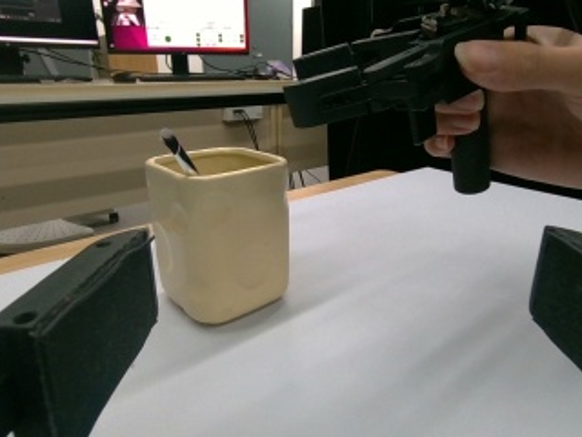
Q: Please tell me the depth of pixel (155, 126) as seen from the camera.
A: 141.7 cm
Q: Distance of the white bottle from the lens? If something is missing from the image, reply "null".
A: null
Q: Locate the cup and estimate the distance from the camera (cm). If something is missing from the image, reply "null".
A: (217, 239), 25.0 cm
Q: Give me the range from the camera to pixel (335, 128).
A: 150.2 cm
